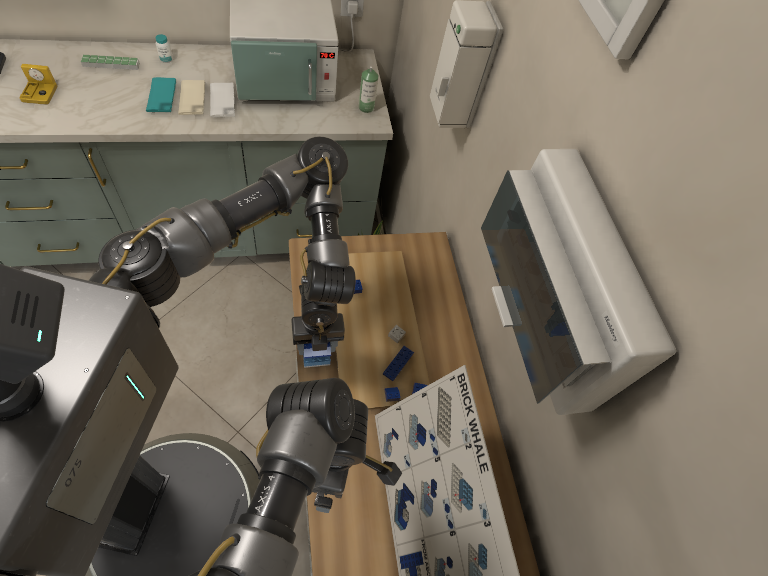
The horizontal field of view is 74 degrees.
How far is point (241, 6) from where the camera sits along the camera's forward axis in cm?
166.5

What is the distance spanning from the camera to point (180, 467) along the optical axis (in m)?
1.624

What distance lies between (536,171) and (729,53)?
32.4 centimetres

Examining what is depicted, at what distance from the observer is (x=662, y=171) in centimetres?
67.4

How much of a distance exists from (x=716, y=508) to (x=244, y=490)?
1359 millimetres

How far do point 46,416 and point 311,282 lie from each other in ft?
1.440

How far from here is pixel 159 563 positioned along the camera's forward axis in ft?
4.851

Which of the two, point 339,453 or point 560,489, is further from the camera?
point 560,489

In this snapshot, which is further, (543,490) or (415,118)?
(415,118)

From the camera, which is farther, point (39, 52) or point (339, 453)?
point (39, 52)

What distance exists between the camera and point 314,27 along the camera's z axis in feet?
5.432

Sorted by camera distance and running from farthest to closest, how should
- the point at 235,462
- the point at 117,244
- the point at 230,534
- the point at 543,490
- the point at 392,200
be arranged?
1. the point at 392,200
2. the point at 235,462
3. the point at 543,490
4. the point at 117,244
5. the point at 230,534

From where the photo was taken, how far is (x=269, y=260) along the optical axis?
2.392 meters

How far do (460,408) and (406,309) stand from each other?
41.4 centimetres

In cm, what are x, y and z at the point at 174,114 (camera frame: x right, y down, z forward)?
(-70.2, -58.1, 169.8)

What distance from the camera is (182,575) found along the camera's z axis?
4.824ft

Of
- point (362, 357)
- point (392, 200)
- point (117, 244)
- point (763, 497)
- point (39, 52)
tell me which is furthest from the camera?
point (392, 200)

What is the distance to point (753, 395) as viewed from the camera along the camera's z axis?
56.2cm

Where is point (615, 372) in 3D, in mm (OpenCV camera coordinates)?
(315, 115, 690)

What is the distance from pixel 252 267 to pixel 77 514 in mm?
1734

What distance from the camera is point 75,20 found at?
177.6 cm

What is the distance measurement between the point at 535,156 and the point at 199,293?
1.701 meters

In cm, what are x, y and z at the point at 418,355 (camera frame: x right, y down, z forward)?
(8.7, 17.1, 128.1)
